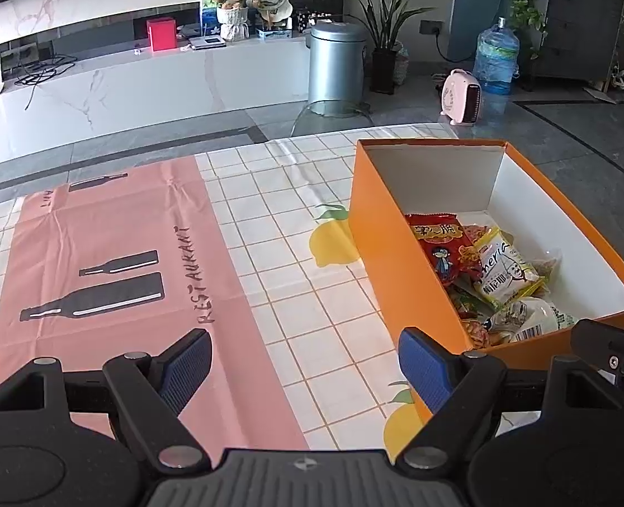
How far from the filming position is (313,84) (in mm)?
1771

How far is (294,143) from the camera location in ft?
2.303

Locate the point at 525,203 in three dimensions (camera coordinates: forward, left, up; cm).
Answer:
(48.1, -27.2, 6.1)

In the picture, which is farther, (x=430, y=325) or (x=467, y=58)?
(x=467, y=58)

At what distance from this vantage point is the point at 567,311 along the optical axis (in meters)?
0.414

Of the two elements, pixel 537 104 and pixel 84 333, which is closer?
pixel 84 333

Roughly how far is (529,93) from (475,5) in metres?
0.684

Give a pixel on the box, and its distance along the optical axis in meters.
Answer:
[392, 276], 0.386 meters

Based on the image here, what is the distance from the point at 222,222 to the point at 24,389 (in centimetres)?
46.0

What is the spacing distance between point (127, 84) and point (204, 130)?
0.402m

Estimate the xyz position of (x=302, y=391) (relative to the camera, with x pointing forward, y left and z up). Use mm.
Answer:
(354, 8, -122)

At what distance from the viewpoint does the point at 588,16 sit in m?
2.181

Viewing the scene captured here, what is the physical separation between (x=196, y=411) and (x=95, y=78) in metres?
1.617

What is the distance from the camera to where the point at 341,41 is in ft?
5.226

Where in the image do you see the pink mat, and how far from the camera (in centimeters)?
[117,276], 44.4 centimeters

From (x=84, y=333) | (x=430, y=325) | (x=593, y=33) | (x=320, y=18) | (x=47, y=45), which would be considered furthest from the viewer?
(x=593, y=33)

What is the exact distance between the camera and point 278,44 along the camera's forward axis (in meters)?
1.706

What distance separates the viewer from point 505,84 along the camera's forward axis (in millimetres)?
2252

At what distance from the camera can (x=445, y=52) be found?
7.744 ft
